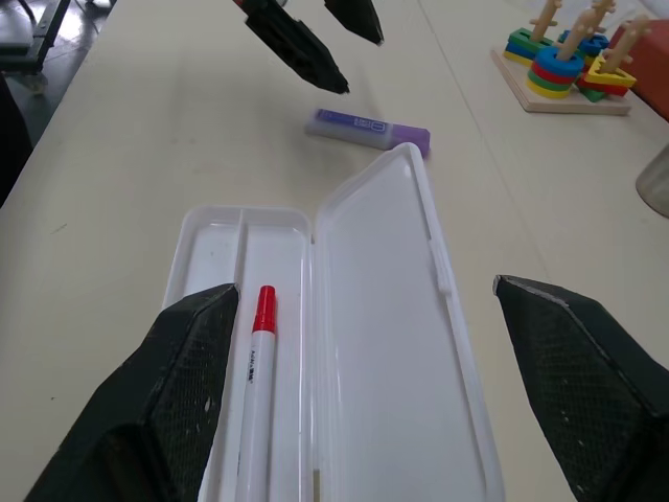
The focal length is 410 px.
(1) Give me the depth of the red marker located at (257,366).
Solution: 22.9 centimetres
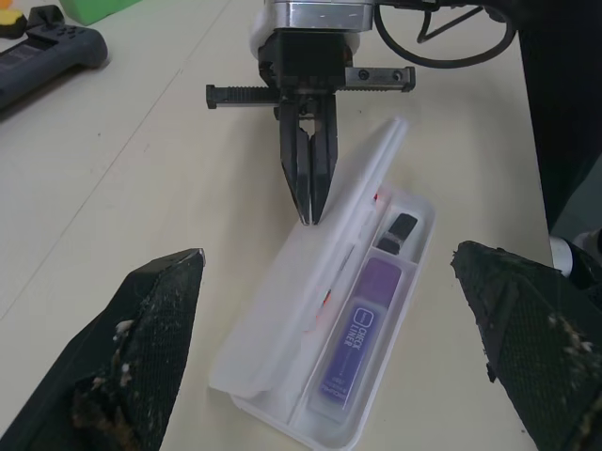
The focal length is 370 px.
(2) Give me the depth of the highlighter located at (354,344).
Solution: 22.8 centimetres
